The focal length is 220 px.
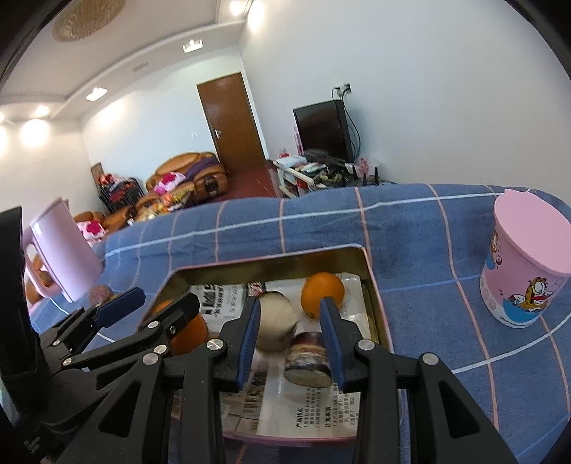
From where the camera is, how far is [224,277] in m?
0.224

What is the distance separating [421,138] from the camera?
33.22 inches

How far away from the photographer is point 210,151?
3766 mm

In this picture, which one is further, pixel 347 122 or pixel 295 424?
pixel 347 122

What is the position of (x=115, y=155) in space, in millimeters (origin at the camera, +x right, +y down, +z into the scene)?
(-3383, -1772, 3027)

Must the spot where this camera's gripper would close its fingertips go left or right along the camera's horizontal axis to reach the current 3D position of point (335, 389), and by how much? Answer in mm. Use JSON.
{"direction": "right", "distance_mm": 32}

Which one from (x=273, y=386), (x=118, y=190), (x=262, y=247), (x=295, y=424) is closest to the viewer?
(x=295, y=424)

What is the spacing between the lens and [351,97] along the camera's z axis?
3.912ft

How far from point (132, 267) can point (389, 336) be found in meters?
0.405

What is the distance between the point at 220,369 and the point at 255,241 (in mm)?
191

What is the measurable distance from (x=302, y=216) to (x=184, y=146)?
427.2cm

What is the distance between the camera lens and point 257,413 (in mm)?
120

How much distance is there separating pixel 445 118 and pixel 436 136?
11.6 centimetres

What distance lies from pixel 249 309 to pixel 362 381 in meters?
0.063

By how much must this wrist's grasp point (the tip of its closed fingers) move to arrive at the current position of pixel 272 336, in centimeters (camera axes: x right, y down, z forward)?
(-1.2, 2.8, 1.9)

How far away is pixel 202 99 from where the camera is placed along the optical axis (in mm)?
3248

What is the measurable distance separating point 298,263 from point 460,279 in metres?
0.166

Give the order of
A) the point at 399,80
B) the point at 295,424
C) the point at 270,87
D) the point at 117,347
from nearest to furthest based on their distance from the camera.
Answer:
the point at 117,347, the point at 295,424, the point at 399,80, the point at 270,87

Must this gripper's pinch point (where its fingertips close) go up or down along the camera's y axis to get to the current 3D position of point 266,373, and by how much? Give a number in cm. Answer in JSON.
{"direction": "down", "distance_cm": 6.2}

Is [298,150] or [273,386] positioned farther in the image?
[298,150]

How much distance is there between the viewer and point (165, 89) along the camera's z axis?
2.866 m

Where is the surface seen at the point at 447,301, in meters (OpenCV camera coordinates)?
(0.144, 0.050, 0.155)

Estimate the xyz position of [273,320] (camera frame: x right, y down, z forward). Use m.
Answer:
(-0.011, 0.054, 0.154)

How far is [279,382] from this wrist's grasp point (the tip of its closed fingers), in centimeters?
6.6

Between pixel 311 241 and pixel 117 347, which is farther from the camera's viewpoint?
pixel 311 241

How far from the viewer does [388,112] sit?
97.3 cm

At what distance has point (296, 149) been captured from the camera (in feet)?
8.384
